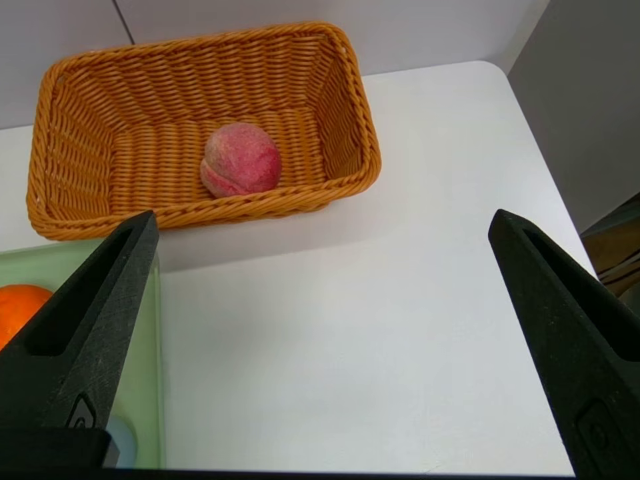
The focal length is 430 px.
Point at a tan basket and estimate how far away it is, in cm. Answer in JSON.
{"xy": [137, 102], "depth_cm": 45.5}
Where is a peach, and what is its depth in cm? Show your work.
Location: (241, 164)
Opposite edges: (201, 163), (279, 153)
Size in pixels = √((279 − 201)² + (163 − 153)²) = 79 px
True size ≈ 7.2 cm
Distance = focal length × true size ÷ size in pixels = 430 × 7.2 ÷ 79 = 39.2 cm
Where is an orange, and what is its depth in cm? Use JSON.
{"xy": [7, 307], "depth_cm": 33.2}
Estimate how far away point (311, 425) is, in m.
0.358
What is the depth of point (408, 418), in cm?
35.7
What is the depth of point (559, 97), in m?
0.671
